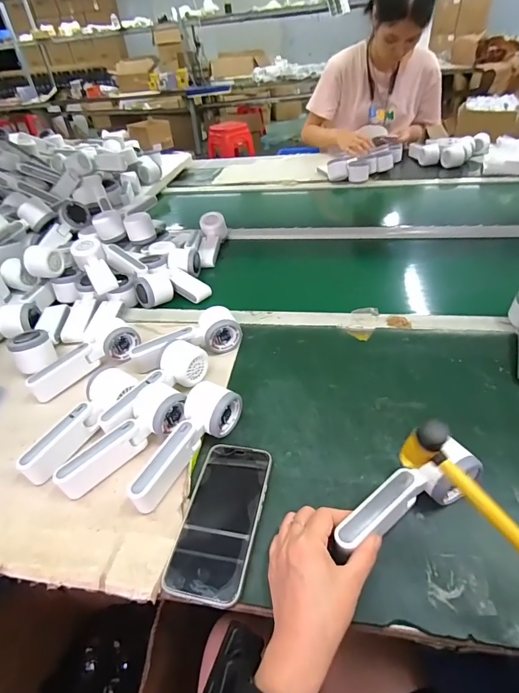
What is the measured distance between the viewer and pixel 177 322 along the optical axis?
681 millimetres

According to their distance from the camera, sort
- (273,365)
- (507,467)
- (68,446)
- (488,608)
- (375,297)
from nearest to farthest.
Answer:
(488,608)
(507,467)
(68,446)
(273,365)
(375,297)

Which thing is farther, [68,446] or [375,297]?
[375,297]

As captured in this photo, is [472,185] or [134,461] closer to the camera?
[134,461]

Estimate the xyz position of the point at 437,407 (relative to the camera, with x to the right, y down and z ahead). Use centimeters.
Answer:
(22.9, 7.9, 49.4)

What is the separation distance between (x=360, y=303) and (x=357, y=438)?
5.290 feet

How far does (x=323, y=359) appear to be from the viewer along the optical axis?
1.900ft

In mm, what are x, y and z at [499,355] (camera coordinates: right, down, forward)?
(342, 12, 547)

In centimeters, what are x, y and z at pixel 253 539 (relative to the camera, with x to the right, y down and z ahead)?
(-0.6, 19.2, 38.2)

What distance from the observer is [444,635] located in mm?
317

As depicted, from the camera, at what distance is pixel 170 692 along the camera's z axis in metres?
0.58

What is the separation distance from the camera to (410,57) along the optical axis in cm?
136.5

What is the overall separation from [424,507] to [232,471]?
206mm

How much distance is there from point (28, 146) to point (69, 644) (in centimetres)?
127.4

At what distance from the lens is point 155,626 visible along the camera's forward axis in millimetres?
578

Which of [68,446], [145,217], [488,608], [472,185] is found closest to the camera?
[488,608]

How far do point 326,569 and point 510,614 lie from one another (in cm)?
16.3

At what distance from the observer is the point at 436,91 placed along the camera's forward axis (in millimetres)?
1426

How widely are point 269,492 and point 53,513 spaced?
0.803 ft

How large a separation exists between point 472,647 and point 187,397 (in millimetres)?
362

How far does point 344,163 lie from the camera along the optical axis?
1.17 meters

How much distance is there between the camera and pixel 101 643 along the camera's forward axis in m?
0.79

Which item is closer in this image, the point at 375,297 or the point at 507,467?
the point at 507,467
